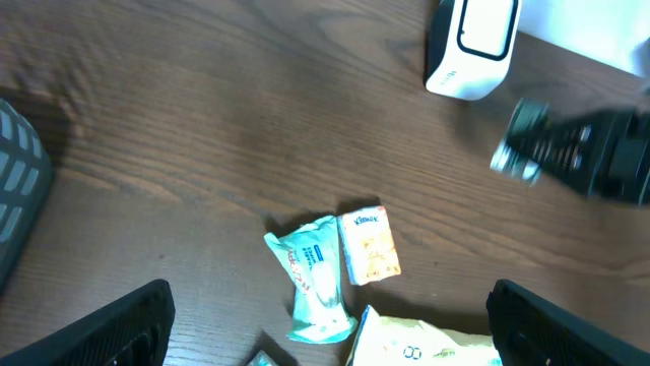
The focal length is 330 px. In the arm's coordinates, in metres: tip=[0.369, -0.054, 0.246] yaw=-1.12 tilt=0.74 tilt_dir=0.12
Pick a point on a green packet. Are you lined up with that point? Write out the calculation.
Green packet: pixel (306, 250)
Where the gripper would land if it went straight down: (253, 272)
Offset right in the image: about 0.045 m
Offset up in the image: about 0.022 m
Image right, in the arm's axes = (cos(yaw), sin(yaw)) = (cos(-1.12), sin(-1.12)) = (0.436, -0.900)
Image up, in the arm's axes = (-sin(yaw), cos(yaw)) = (0.900, 0.436)
Move = offset right * image right + offset up * image up = 0.045 * (0.436, -0.900) + 0.022 * (0.900, 0.436) = (0.039, -0.031) m
Target = tip + move = (0.369, -0.054) + (0.039, -0.031) = (0.408, -0.085) m
Distance to move = sqrt(0.039^2 + (-0.031)^2) = 0.050 m
Lined up (within 0.02 m)? 0.050 >= 0.02, so no
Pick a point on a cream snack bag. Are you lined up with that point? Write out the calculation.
Cream snack bag: pixel (369, 244)
Where the gripper would land if it went straight down: (253, 272)
Offset right in the image: about 0.111 m
Offset up in the image: about 0.030 m
Image right, in the arm's axes = (cos(yaw), sin(yaw)) = (cos(-1.12), sin(-1.12)) = (0.436, -0.900)
Image up, in the arm's axes = (-sin(yaw), cos(yaw)) = (0.900, 0.436)
Move = offset right * image right + offset up * image up = 0.111 * (0.436, -0.900) + 0.030 * (0.900, 0.436) = (0.075, -0.087) m
Target = tip + move = (0.369, -0.054) + (0.075, -0.087) = (0.444, -0.141) m
Distance to move = sqrt(0.075^2 + (-0.087)^2) = 0.115 m
Lined up (within 0.02 m)? 0.115 >= 0.02, so no
